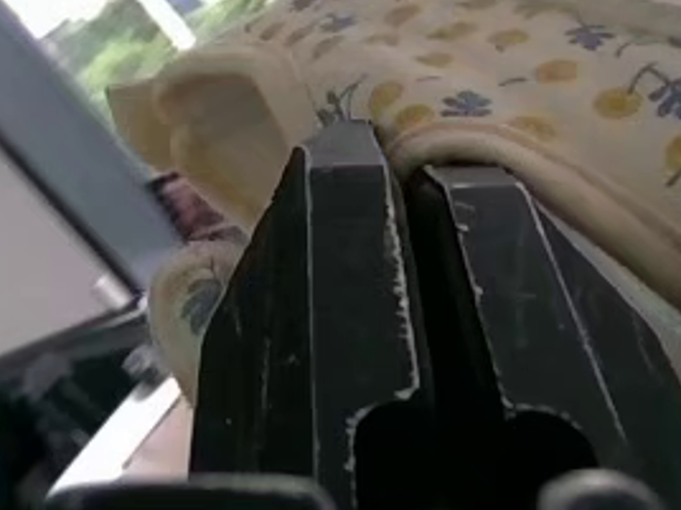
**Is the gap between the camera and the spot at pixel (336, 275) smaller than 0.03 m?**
no

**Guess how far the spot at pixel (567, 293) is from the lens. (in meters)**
Roughly 0.075 m.

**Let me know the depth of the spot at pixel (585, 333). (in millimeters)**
That's 73 mm.

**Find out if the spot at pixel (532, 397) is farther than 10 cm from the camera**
no

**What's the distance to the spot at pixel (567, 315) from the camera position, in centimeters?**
It's roughly 7.3 cm from the lens.

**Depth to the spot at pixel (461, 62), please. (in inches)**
That's 5.3 in.

